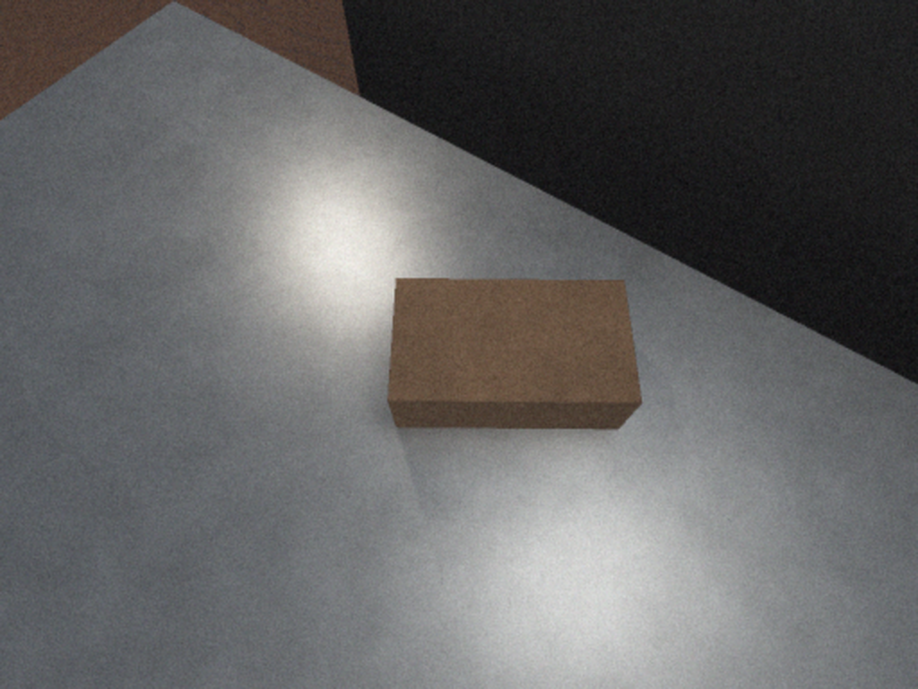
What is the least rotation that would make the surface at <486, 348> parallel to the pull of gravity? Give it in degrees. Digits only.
90
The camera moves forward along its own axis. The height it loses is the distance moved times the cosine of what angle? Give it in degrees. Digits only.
26
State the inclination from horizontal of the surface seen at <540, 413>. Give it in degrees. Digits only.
90
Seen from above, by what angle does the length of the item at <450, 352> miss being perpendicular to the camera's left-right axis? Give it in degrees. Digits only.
90
